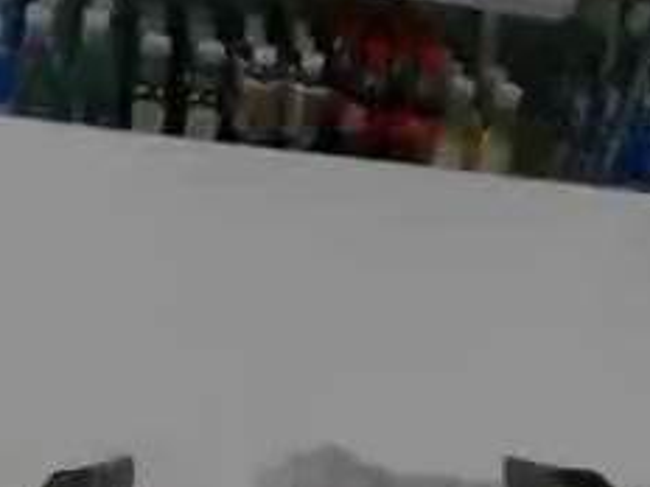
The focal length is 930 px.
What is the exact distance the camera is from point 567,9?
1264 mm

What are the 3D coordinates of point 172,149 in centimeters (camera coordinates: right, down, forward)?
(-7.8, -4.7, 46.6)

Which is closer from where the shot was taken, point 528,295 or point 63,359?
point 63,359

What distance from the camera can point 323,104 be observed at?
4.172 feet

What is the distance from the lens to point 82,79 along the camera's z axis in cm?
119.8

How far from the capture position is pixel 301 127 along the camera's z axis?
1278 mm

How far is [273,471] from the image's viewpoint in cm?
29.3

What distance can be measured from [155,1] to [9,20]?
22.7cm

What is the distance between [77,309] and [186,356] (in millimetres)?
46

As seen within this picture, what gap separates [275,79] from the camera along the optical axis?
1246 millimetres

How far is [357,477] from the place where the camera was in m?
0.298

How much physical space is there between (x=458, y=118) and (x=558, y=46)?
174 mm

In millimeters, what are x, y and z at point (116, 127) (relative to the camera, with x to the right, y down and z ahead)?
(-286, -158, 1248)

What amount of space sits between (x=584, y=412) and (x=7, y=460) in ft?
0.691

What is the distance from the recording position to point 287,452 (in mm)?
301

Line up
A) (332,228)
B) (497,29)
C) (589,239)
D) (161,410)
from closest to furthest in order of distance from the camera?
(161,410), (332,228), (589,239), (497,29)

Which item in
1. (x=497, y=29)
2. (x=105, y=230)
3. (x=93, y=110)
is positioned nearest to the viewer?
(x=105, y=230)

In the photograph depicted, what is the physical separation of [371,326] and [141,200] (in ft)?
0.403

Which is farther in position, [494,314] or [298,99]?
[298,99]

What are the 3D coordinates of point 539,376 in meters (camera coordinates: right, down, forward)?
(0.083, 0.052, 0.369)

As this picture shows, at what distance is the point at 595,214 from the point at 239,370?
0.853 feet

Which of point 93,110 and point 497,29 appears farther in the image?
point 497,29

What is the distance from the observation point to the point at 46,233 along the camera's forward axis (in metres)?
0.378
